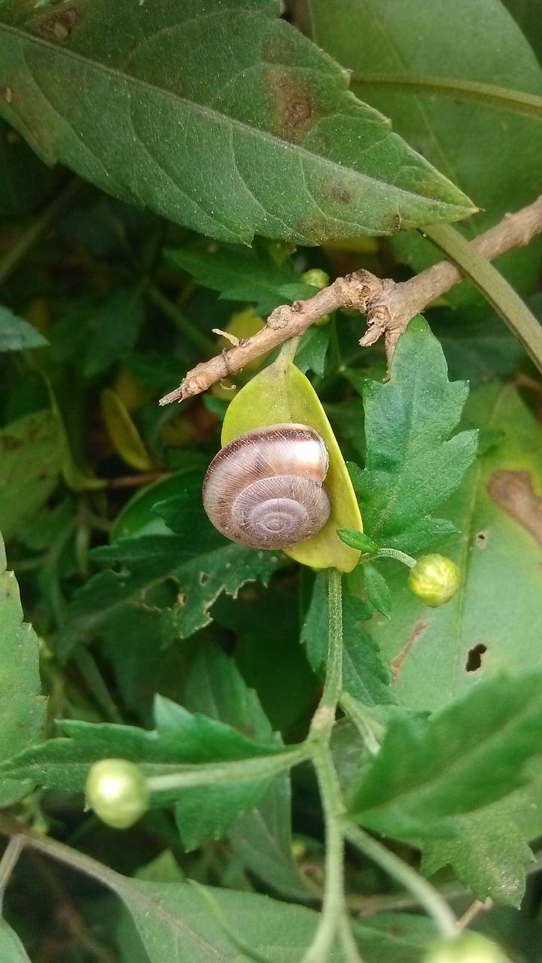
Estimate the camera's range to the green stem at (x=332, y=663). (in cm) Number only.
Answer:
12.0
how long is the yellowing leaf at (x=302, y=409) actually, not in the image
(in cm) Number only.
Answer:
2.5
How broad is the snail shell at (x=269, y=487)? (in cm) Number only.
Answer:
1.4
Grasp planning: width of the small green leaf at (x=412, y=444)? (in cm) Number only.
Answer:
1.2
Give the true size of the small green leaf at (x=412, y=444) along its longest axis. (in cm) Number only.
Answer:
2.6
